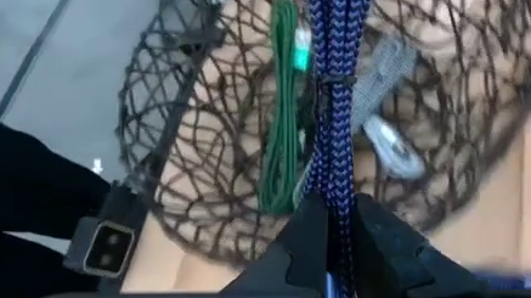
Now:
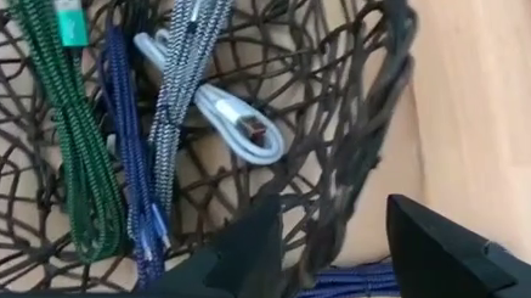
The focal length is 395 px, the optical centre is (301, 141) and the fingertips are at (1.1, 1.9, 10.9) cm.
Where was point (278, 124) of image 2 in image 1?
[417, 155]
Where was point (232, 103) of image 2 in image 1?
[391, 132]
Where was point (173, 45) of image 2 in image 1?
[364, 85]
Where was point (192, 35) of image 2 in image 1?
[378, 83]
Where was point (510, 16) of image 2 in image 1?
out of view
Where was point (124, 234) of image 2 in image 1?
[290, 200]
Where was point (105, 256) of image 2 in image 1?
[274, 209]
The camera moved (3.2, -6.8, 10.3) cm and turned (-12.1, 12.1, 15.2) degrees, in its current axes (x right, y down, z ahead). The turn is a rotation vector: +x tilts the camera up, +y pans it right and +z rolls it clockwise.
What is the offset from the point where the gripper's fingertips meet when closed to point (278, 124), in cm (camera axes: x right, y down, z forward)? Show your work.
Same point in image 1: (417, 155)
Lens distortion: small
Without the rotation = (417, 155) rotated by (12.1, -12.1, -15.2) degrees = (321, 53)
Shift in y = 53 - 124 = -71 px
Pixels from centre = 53 - 141 = -88 px
Depth = (focal length * move down - pixels from centre * move ahead) / shift = (395 * (-6.8) - (-88) * 10.3) / (-71) = (-2686 - (-906.4)) / (-71) = -1779.6 / (-71) = 25.1 cm
Right of the camera = (x - centre x) * depth / focal length = (278 - 301) * 25.1 / 395 = -1.5 cm
Down from the camera = (y - centre y) * depth / focal length = (124 - 141) * 25.1 / 395 = -1.1 cm
Offset = (right, down, depth) - fingertips = (-1.5, -1.1, 25.1) - (1.1, 1.9, 10.9) = (-2.6, -3.0, 14.2) cm
Between the fingers? no
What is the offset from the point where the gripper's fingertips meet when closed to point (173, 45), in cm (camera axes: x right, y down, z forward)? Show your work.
Same point in image 1: (364, 85)
Lens distortion: small
Without the rotation = (364, 85) rotated by (12.1, -12.1, -15.2) degrees = (253, -7)
Shift in x = 253 - 173 = 80 px
Pixels from centre = 253 - 301 = -48 px
Depth = (focal length * move right - pixels from centre * move ahead) / shift = (395 * 3.2 - (-48) * 10.3) / 80 = (1264 - (-494.4)) / 80 = 1758.4 / 80 = 22.0 cm
Right of the camera = (x - centre x) * depth / focal length = (173 - 301) * 22.0 / 395 = -7.1 cm
Down from the camera = (y - centre y) * depth / focal length = (45 - 141) * 22.0 / 395 = -5.3 cm
Offset = (right, down, depth) - fingertips = (-7.1, -5.3, 22.0) - (1.1, 1.9, 10.9) = (-8.2, -7.2, 11.1) cm
Between the fingers? no
